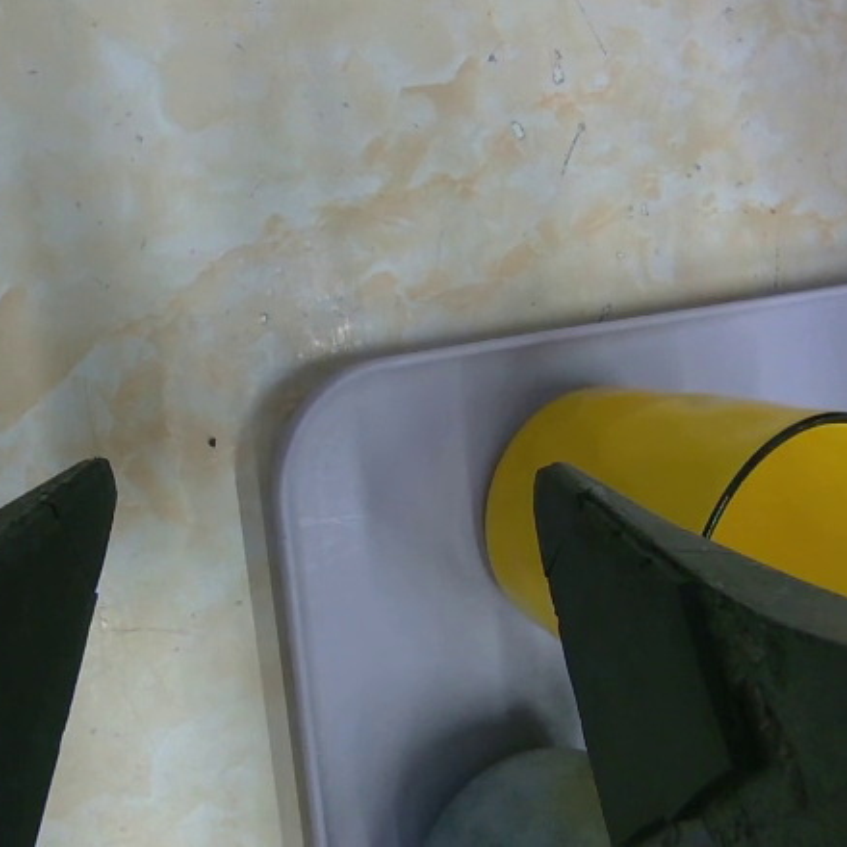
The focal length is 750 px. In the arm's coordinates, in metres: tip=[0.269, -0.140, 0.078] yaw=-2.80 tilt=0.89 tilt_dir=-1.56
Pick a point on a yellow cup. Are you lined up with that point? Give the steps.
Yellow cup: pixel (813, 491)
Going straight down, the gripper lands at: (241, 445)
Error right in the image ≈ 0.151 m
Error up in the image ≈ -0.013 m
Image right, in the arm's axes = (cos(yaw), sin(yaw)) = (cos(-2.80), sin(-2.80)) = (-0.942, -0.335)
Image up, in the arm's axes = (-sin(yaw), cos(yaw)) = (0.335, -0.942)
Move = error right × image right + error up × image up = 0.151 × (-0.942, -0.335) + (-0.013) × (0.335, -0.942) = (-0.147, -0.038) m
Goal = tip + move = (0.269, -0.140) + (-0.147, -0.038) = (0.122, -0.178) m
Length of the move = √((-0.147)² + (-0.038)²) = 0.152 m
Lined up (within 0.02 m)? 0.152 ≥ 0.02, so no
